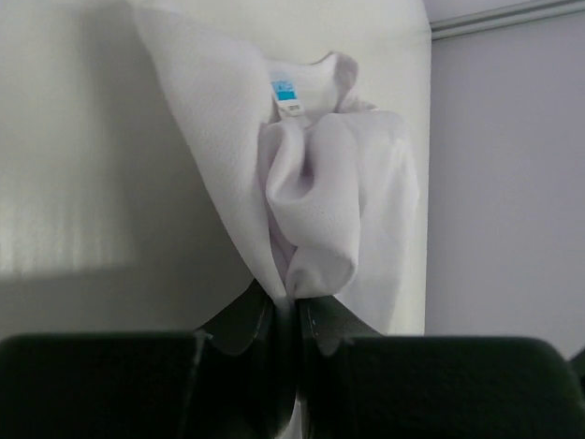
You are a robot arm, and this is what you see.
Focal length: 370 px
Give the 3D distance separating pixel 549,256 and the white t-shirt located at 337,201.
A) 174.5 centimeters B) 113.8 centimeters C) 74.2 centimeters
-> C
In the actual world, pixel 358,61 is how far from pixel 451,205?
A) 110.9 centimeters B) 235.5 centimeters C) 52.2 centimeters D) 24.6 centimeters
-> C
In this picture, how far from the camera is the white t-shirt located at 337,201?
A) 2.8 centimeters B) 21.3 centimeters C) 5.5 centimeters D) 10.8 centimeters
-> D
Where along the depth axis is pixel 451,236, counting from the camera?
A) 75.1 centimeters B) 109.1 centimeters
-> A
